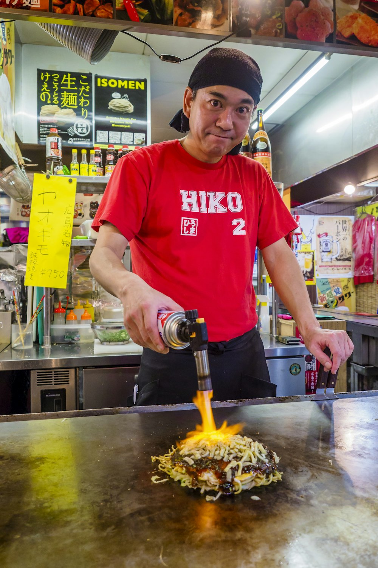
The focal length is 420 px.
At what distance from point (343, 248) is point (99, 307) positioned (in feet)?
19.3

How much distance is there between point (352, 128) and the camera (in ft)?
13.7

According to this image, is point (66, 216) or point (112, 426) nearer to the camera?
point (112, 426)

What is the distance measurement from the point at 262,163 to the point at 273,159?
3.32m

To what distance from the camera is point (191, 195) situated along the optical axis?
1.63 m

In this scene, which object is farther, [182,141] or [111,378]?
[111,378]

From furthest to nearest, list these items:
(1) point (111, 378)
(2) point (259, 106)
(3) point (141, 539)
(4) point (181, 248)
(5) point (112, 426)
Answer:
(2) point (259, 106) → (1) point (111, 378) → (4) point (181, 248) → (5) point (112, 426) → (3) point (141, 539)

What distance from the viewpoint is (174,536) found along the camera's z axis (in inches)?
30.0

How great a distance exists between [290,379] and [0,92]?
265cm

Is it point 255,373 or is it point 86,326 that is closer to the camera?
point 255,373

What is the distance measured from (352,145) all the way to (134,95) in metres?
2.21

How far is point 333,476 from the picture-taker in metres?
0.99

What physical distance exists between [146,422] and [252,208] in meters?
0.95

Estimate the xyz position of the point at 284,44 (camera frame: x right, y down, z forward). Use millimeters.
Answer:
(423, -1053, 1845)

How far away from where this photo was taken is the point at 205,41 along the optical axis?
12.7ft

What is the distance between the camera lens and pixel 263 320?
342 centimetres

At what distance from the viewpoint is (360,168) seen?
473 centimetres

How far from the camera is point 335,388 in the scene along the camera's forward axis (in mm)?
3855

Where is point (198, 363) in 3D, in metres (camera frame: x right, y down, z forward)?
(0.02, 0.18, 0.95)

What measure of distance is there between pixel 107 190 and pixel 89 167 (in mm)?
2076

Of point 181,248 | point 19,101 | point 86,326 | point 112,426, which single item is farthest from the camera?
point 19,101

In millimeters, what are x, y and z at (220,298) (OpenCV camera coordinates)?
(119, 56, 1598)

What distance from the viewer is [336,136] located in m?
4.45
